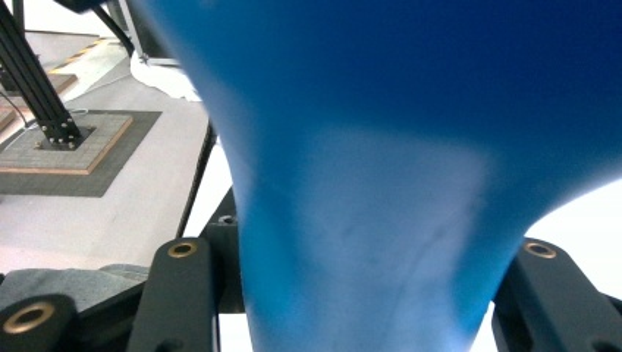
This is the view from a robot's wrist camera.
Tell me which of the spot at column 432, row 291 and the spot at column 85, row 201 is more distant from the lens.
spot at column 85, row 201
For the spot at column 87, row 49 and the spot at column 225, row 241, which is farther from the camera?
spot at column 87, row 49
What is the depth value of the spot at column 216, row 226 (inches)? Just the number.
3.3
Quick one: depth of the spot at column 379, row 122 (inches)? Just the number.
1.7
What depth does the camera see the spot at column 75, row 282 at (inches)? Just the number.
12.8
Distance of the spot at column 75, row 282 relative to the spot at column 216, row 226 (inches)? Just the number.
13.3
So how far is the spot at column 225, row 241 from the spot at column 379, row 122 (inches)? Just the number.
2.2
